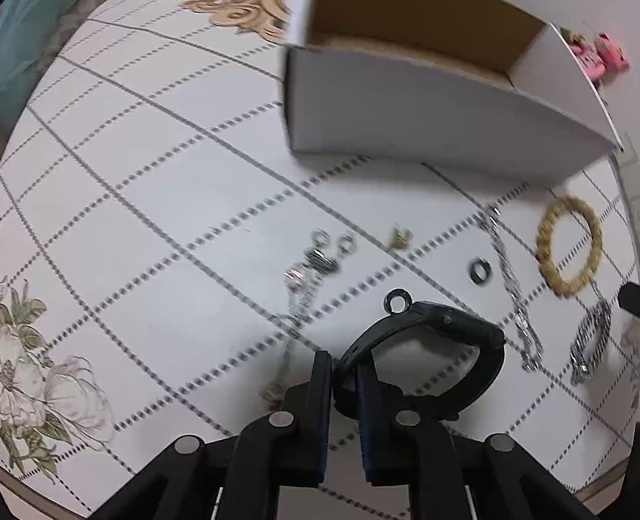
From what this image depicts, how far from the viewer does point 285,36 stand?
92mm

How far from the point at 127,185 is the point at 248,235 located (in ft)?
0.265

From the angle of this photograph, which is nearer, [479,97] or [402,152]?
[479,97]

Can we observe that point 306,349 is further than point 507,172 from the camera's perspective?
No

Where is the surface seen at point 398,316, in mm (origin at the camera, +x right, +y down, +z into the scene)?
(34, 25, 130)

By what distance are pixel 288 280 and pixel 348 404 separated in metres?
0.062

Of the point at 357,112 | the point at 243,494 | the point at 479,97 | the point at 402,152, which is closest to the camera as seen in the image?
the point at 243,494

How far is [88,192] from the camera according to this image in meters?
0.142

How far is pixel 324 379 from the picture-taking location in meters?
0.096

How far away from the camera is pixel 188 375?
12.6 cm

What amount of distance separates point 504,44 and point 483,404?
26.0 cm

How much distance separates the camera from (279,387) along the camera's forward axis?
12.9 cm

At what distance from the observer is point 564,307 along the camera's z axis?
15.2 centimetres

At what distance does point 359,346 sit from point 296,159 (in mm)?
100

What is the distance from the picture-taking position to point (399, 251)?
0.490 feet

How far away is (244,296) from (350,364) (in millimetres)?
57

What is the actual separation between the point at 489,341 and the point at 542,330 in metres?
0.062

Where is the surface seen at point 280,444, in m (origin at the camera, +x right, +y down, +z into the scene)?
(-0.011, 0.046, 0.067)

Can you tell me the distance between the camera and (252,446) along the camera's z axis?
0.063 m

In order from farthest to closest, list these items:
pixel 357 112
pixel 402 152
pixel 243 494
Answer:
pixel 402 152
pixel 357 112
pixel 243 494

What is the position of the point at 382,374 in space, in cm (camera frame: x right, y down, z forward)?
(2.9, 5.4, 13.4)

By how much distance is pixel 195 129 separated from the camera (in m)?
0.156
